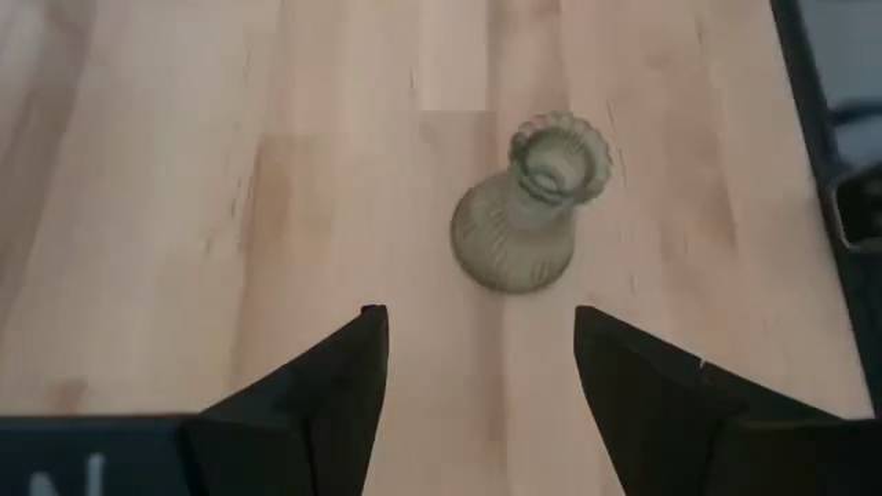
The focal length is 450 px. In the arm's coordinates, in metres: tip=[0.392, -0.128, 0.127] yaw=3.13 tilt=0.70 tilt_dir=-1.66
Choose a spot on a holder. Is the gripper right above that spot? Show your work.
Holder: pixel (532, 204)
Spot straight below the gripper: (449, 376)
Gap right in the image ~ 0.028 m
Gap up in the image ~ 0.059 m
Image right, in the arm's axes = (cos(yaw), sin(yaw)) = (cos(3.13), sin(3.13)) = (-1.000, 0.012)
Image up, in the arm's axes = (-sin(yaw), cos(yaw)) = (-0.012, -1.000)
Move = gap right * image right + gap up * image up = 0.028 * (-1.000, 0.012) + 0.059 * (-0.012, -1.000) = (-0.029, -0.059) m
New position = tip + move = (0.392, -0.128) + (-0.029, -0.059) = (0.363, -0.187) m
Length of the move = sqrt((-0.029)**2 + (-0.059)**2) = 0.066 m
Lined up (within 0.02 m)? 0.066 >= 0.02, so no
